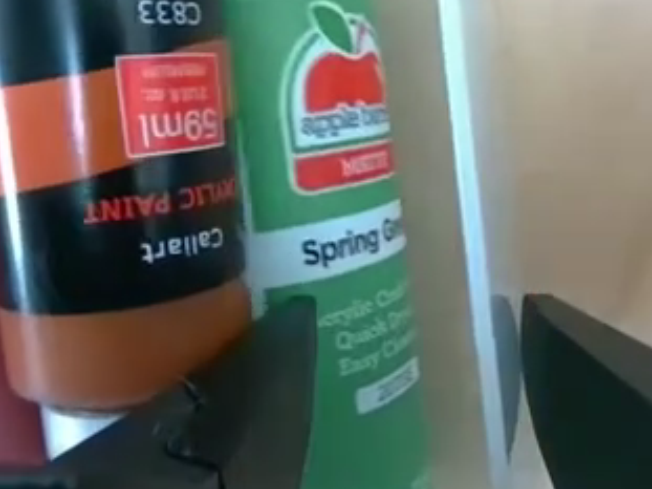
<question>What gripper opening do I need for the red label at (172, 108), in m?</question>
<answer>About 0.014 m, judging by the image.</answer>
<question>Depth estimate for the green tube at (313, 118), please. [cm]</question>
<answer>Somewhere near 11.2 cm.</answer>
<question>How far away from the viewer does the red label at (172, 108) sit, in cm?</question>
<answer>It's about 9.2 cm away.</answer>
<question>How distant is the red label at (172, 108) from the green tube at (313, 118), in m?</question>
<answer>About 0.026 m, straight-line.</answer>
